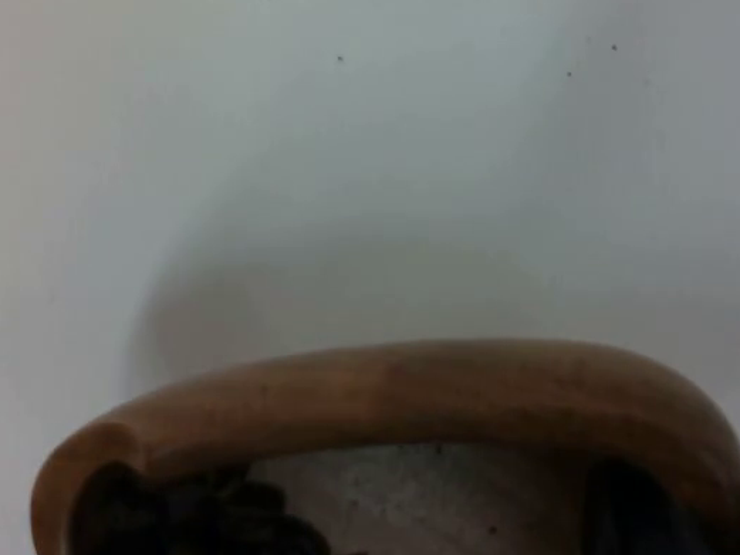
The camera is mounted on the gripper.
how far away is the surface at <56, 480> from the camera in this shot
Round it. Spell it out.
twelve centimetres
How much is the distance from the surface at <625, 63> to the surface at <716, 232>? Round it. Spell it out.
three centimetres
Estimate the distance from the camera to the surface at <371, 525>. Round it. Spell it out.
thirteen centimetres
